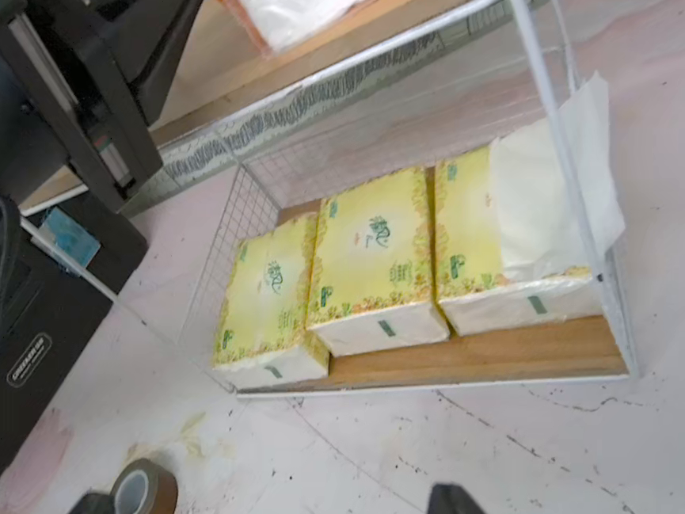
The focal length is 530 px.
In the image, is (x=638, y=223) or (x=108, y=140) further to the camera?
(x=638, y=223)

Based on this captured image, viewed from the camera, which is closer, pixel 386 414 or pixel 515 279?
pixel 515 279

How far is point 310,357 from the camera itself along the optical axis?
0.398 m

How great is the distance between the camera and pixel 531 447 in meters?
0.343

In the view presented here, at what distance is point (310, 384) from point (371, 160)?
0.240m

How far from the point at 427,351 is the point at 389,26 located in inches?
9.75

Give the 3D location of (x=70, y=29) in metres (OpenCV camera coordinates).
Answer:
(-0.083, -0.065, 0.148)

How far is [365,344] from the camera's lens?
1.305 feet

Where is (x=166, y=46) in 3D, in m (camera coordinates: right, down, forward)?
(-0.065, -0.073, 0.185)

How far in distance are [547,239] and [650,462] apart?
0.118m

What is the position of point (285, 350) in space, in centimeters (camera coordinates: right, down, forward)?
(-4.4, 6.2, 39.5)

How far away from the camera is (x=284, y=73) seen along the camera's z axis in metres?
0.207

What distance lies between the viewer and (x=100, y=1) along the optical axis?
15.7 centimetres

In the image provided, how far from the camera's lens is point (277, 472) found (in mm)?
413

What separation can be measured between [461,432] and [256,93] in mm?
250

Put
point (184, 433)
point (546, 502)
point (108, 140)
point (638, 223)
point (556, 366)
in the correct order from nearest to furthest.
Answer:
point (108, 140) → point (546, 502) → point (556, 366) → point (638, 223) → point (184, 433)

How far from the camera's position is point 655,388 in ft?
1.083

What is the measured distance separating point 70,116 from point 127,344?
488 mm

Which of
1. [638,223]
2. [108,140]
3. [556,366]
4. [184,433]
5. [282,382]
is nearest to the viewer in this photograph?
[108,140]

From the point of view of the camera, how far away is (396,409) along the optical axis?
395mm

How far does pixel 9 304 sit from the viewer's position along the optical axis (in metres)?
0.545

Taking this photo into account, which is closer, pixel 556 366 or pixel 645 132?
pixel 556 366

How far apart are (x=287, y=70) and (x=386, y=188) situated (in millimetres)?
225
